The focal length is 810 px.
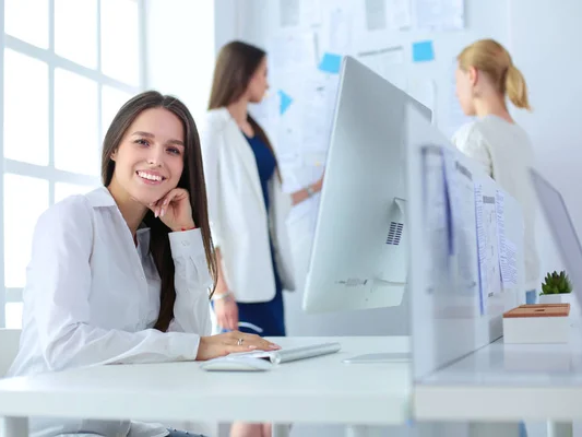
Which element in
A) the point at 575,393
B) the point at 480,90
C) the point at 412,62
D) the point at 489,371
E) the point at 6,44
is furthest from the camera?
the point at 412,62

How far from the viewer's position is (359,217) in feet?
3.90

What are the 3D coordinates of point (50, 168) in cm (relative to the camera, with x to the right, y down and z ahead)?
(-87, -18, 292)

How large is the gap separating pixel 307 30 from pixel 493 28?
34.7 inches

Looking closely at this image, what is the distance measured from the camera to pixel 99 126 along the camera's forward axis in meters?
3.32

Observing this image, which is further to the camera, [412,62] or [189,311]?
[412,62]

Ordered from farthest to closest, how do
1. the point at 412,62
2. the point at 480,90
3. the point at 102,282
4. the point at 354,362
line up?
the point at 412,62
the point at 480,90
the point at 102,282
the point at 354,362

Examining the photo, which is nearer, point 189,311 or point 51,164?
point 189,311

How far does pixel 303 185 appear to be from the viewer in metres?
3.89

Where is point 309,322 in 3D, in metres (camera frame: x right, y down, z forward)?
(0.09, 0.49, 3.82)

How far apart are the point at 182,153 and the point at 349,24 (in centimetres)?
219

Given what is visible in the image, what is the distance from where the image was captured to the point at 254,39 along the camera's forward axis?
4.05 m

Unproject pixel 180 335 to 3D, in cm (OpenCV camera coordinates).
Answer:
(-19, 21, 141)

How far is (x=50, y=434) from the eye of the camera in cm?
140

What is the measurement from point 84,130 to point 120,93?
41 cm

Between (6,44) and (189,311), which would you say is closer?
(189,311)

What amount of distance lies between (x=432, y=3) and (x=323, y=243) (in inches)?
113

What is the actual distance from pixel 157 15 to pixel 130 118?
2116mm

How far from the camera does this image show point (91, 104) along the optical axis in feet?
10.7

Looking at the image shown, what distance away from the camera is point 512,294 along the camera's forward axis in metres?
1.96

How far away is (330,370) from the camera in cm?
114

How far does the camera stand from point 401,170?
1314 millimetres

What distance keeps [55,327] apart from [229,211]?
1779mm
